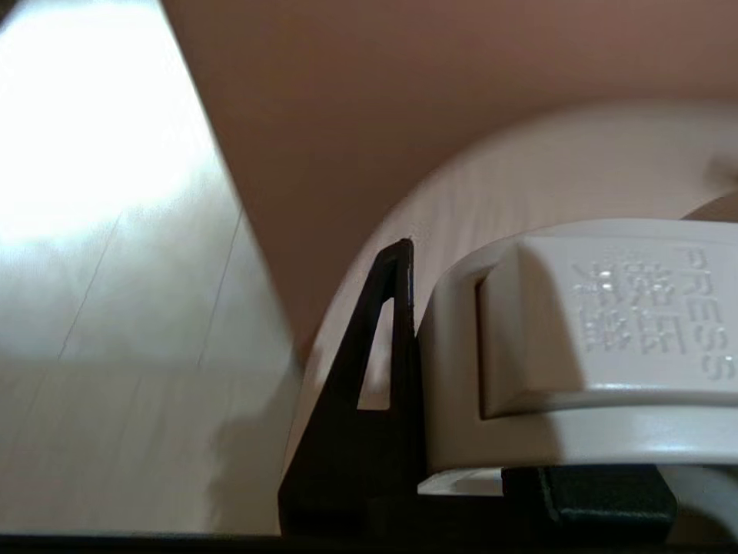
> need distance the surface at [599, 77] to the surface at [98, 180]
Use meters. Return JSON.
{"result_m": 1.507}
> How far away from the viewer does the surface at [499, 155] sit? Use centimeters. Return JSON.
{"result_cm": 45.1}
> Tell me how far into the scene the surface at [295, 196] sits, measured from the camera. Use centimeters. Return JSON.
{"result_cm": 61.4}
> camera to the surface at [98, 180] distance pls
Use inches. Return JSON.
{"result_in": 60.7}
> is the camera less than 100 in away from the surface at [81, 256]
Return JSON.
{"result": true}
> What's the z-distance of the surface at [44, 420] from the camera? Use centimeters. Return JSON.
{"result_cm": 116.1}
